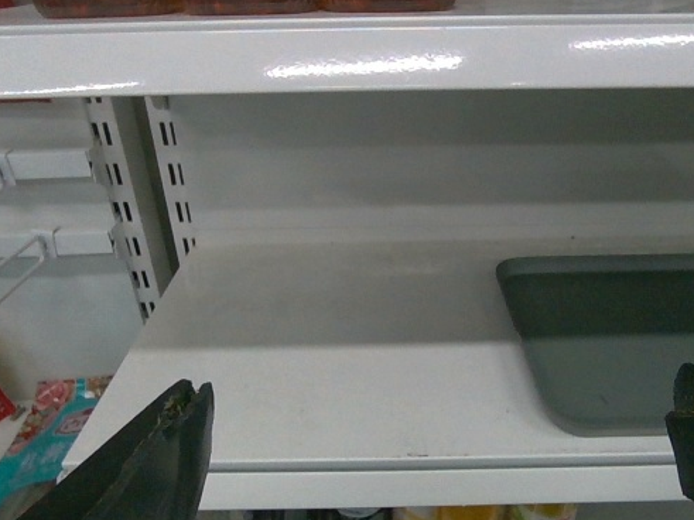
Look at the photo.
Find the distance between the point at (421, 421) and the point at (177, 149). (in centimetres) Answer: Roughly 41.6cm.
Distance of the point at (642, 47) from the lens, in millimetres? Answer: Looks like 238mm.
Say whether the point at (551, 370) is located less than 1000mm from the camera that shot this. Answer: yes
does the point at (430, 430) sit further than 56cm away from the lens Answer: no
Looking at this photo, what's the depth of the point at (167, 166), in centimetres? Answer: It's roughly 66.5cm from the lens.
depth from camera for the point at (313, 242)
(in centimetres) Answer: About 70.3cm.
